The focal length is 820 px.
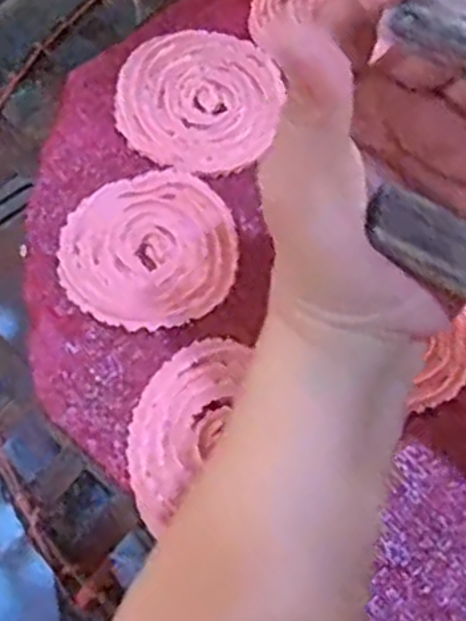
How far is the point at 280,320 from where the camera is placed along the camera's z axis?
0.874 feet

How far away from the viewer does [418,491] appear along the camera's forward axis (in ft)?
1.17

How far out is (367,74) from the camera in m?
0.24

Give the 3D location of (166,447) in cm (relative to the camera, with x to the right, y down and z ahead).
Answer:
(-2.7, 5.5, 34.8)

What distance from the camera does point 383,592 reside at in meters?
0.34

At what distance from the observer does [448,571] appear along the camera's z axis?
34.8 cm

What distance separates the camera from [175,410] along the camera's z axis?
35.4 centimetres

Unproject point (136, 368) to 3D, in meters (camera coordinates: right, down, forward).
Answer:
(-0.042, 0.024, 0.368)

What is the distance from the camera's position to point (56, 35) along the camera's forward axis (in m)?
0.42

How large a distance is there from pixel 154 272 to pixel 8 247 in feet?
0.23

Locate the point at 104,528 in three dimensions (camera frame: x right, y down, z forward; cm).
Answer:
(-5.2, 8.6, 34.7)

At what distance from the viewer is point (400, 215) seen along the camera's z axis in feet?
0.81

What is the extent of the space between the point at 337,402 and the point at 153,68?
0.723ft

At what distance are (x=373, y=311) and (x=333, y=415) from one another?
3.7 centimetres

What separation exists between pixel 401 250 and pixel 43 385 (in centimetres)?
18.2

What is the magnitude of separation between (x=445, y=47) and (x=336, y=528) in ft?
0.48

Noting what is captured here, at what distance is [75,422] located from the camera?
35.6 cm
